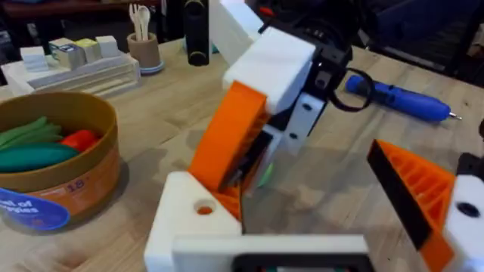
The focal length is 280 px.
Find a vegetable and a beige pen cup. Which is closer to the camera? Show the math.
Vegetable: at (81, 140), depth ≈ 31.8 cm
Beige pen cup: at (144, 48), depth ≈ 55.4 cm
Depths: 31.8 < 55.4
Answer: vegetable
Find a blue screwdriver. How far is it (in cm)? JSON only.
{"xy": [419, 105], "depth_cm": 55.1}
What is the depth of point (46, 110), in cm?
32.8
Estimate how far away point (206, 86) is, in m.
0.577
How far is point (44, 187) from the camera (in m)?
0.244
